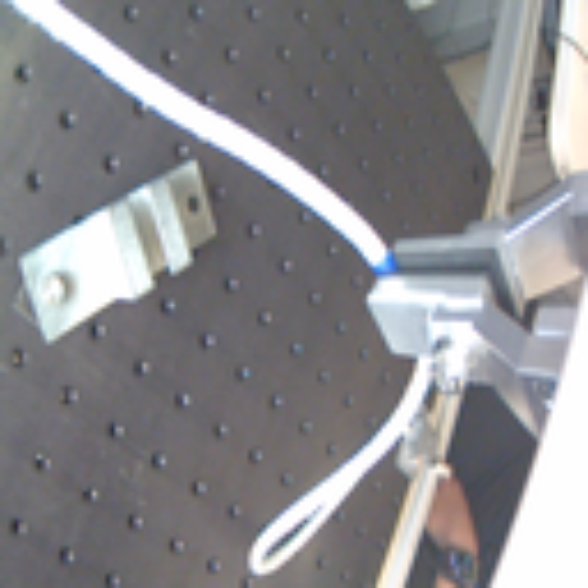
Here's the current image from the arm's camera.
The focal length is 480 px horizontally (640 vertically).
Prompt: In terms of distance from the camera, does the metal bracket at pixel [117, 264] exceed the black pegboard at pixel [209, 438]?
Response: no

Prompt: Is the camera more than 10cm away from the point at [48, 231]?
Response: yes

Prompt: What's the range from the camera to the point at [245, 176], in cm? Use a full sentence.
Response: From the lens, the point at [245, 176] is about 24.7cm away.

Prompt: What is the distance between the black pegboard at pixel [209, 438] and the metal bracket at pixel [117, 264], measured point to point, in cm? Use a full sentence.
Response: The black pegboard at pixel [209, 438] and the metal bracket at pixel [117, 264] are 8.6cm apart.

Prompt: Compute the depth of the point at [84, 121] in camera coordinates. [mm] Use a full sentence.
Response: The distance between the lens and the point at [84, 121] is 195mm.

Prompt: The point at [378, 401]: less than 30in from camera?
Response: yes

